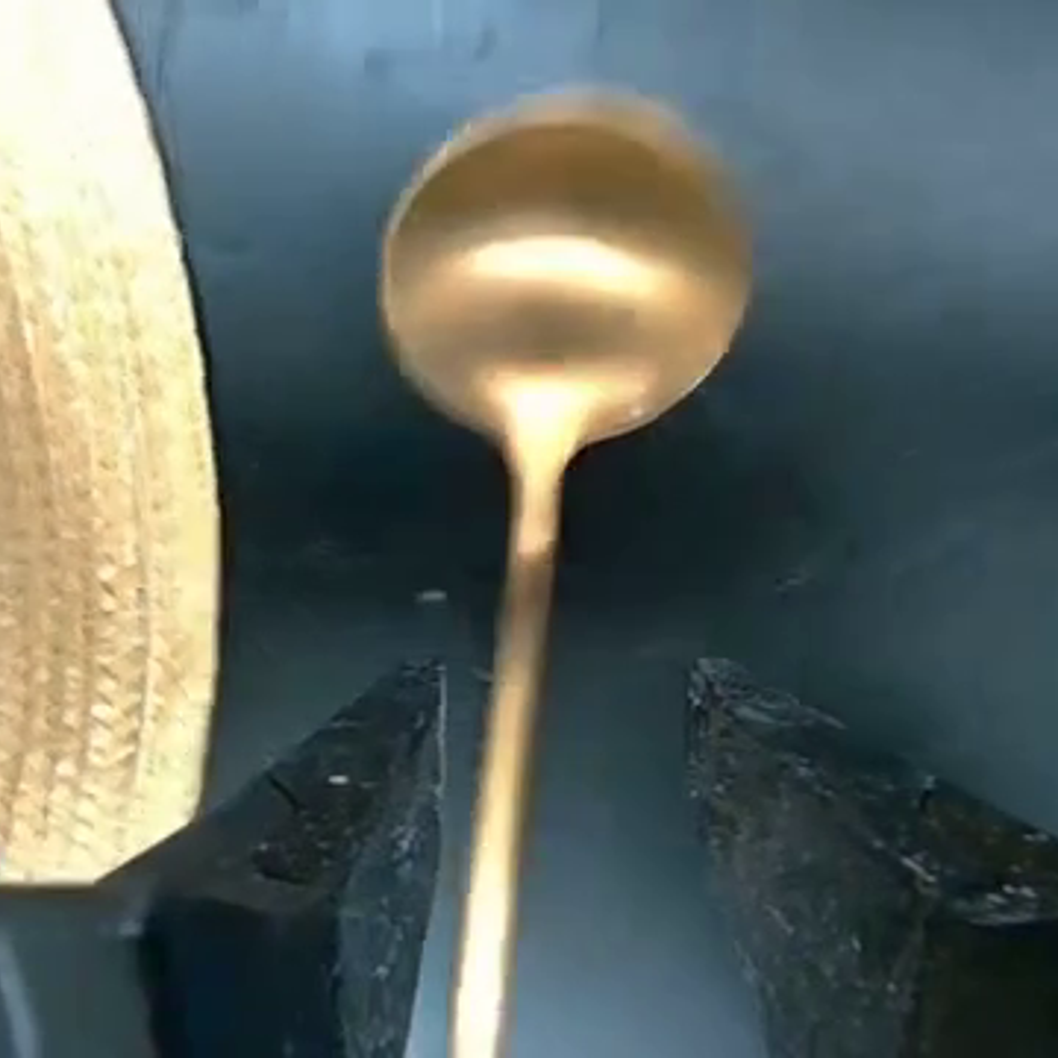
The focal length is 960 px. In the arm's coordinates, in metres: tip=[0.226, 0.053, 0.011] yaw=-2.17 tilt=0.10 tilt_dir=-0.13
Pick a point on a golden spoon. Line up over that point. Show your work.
Golden spoon: at (565, 271)
Spot straight below the gripper: (573, 637)
Error right in the picture ≈ -0.001 m
Error up in the picture ≈ 0.046 m
Picture right, in the arm's axes = (cos(yaw), sin(yaw)) = (cos(-2.17), sin(-2.17)) = (-0.564, -0.826)
Picture up, in the arm's axes = (-sin(yaw), cos(yaw)) = (0.826, -0.564)
Move = error right × picture right + error up × picture up = -0.001 × (-0.564, -0.826) + 0.046 × (0.826, -0.564) = (0.039, -0.025) m
New position = tip + move = (0.226, 0.053) + (0.039, -0.025) = (0.265, 0.028) m
Length of the move = √(0.039² + (-0.025)²) = 0.046 m
Lined up before moving (within 0.02 m)? 0.046 ≥ 0.02, so no
